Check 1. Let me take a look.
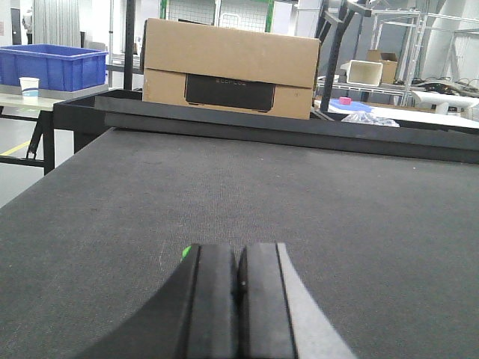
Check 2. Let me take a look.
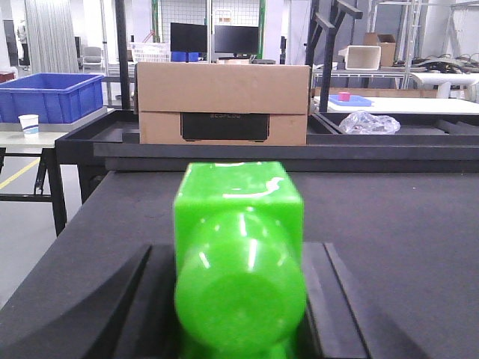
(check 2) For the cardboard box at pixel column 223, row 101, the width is 0.20 m.
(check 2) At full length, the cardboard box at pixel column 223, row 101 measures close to 0.44 m.
